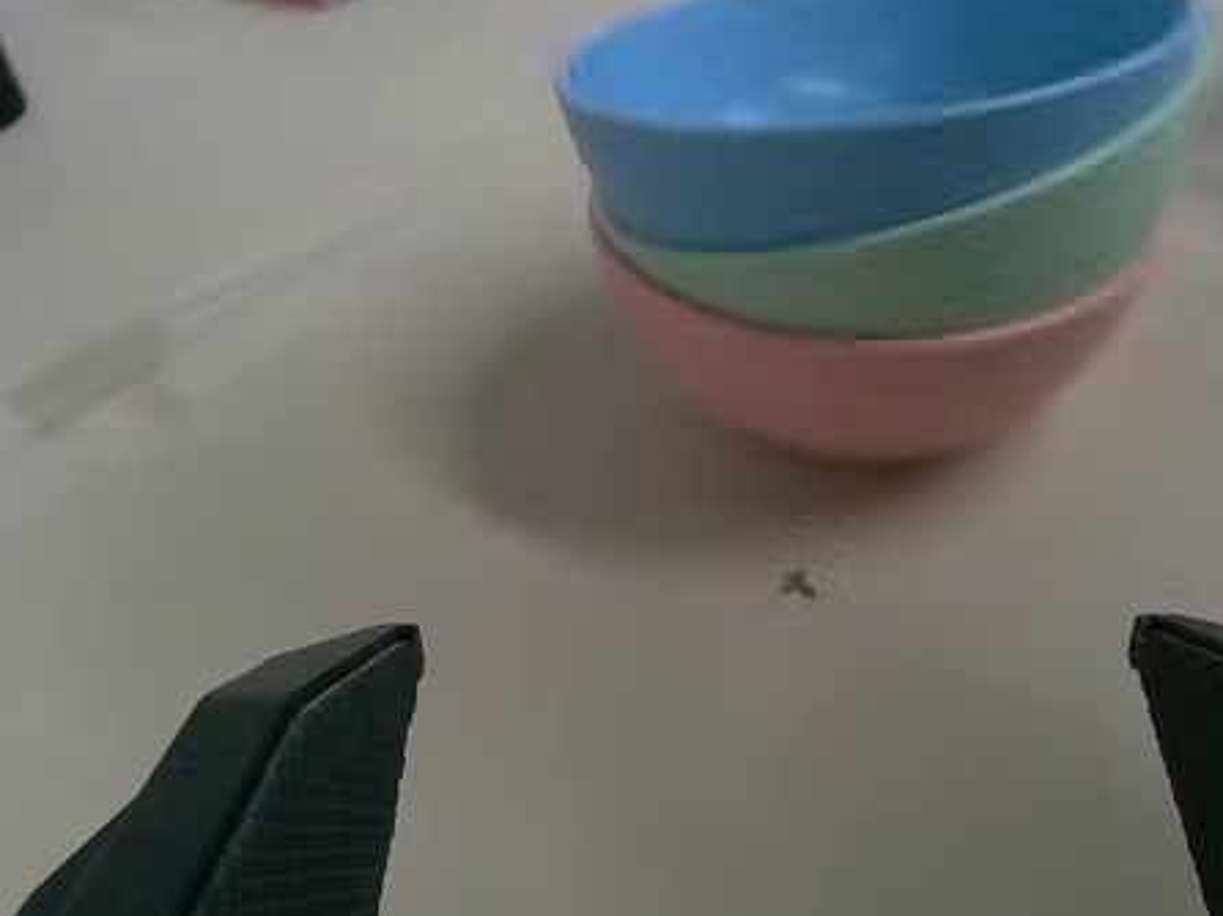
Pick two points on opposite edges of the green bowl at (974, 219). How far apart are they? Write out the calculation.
True size ≈ 10.8 cm
Opposite edges: (682, 298), (1180, 164)
Size in the image = √((1180 - 682)² + (298 - 164)²) = 516 px
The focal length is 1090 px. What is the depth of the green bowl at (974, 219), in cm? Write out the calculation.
Depth = focal length × true size / size in the image = 1090 × 10.8 / 516 = 22.8 cm
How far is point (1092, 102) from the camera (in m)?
0.197
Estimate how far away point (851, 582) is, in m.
0.253
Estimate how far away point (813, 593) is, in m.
0.252
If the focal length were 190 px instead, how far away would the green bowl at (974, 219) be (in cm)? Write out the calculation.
Depth = focal length × true size / size in the image = 190 × 10.8 / 516 = 4.0 cm
